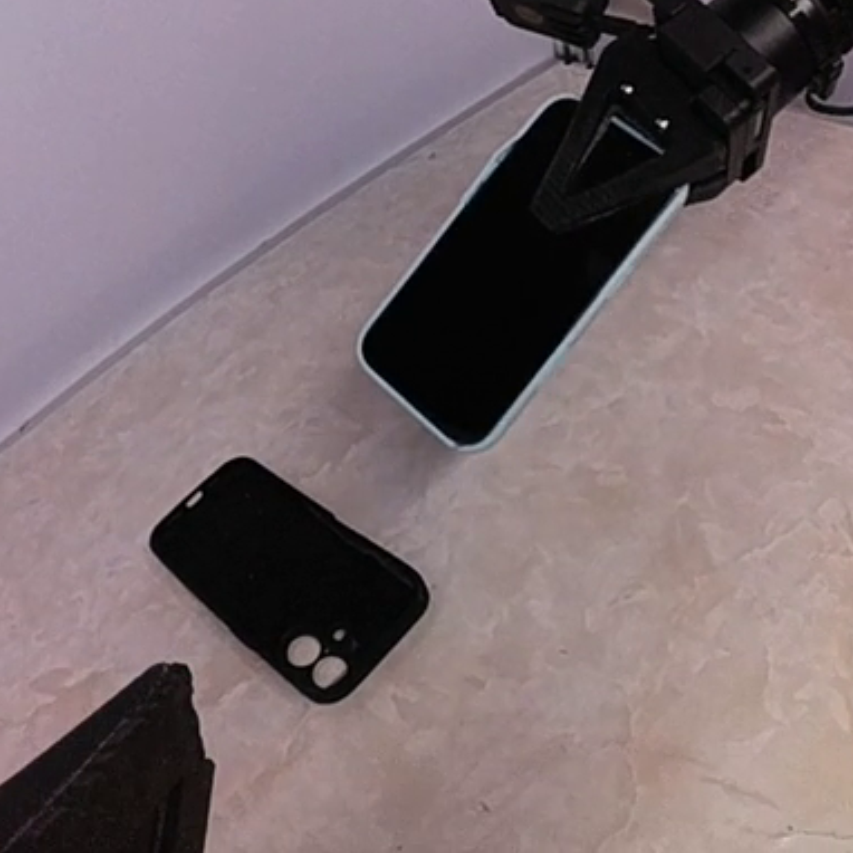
<question>How far across, left or right, is the black phone case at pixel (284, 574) from the jaws? Measure in centimetres. Format: JSON Count right as positive.</question>
<answer>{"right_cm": -11.5}</answer>
<question>Ignoring left-right and up-down, how far ahead of the fingers along the approach axis is the black phone case? Measure in centimetres. Format: JSON</question>
<answer>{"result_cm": 20.3}</answer>
